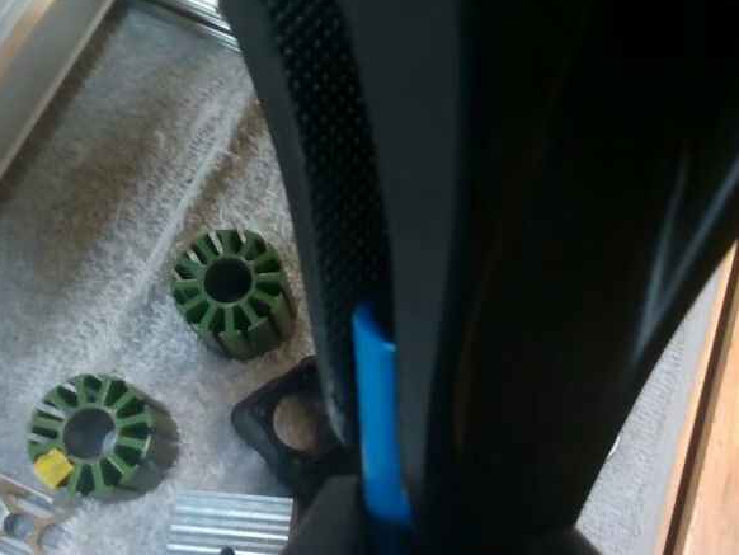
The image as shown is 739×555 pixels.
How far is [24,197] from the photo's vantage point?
327mm

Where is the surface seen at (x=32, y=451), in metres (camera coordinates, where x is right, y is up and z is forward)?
(-0.109, -0.057, 0.256)

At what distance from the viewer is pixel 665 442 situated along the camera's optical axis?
295 millimetres

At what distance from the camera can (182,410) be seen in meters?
0.298

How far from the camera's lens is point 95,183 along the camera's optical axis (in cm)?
32.9

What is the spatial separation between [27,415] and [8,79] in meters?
0.125

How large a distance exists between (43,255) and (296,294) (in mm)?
102

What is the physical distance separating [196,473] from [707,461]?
194 mm

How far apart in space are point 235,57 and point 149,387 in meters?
0.150

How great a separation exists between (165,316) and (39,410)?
0.064m

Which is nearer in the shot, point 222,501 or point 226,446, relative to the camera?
point 222,501

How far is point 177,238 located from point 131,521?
11.1 cm

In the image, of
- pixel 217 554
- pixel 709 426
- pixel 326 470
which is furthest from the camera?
pixel 709 426

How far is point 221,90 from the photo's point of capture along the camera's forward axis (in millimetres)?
344

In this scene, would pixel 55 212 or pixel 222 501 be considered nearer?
pixel 222 501

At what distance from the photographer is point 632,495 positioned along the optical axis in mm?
288

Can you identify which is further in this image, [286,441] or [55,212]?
[55,212]

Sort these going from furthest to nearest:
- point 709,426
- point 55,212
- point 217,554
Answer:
1. point 55,212
2. point 709,426
3. point 217,554

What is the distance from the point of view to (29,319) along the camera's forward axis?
310 millimetres

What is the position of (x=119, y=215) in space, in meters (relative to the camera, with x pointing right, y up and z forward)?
(-0.103, 0.026, 0.325)

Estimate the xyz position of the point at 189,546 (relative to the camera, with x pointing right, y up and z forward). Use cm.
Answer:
(-5.9, -8.8, 25.5)

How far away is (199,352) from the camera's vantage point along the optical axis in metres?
0.305

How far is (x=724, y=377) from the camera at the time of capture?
30.3 centimetres
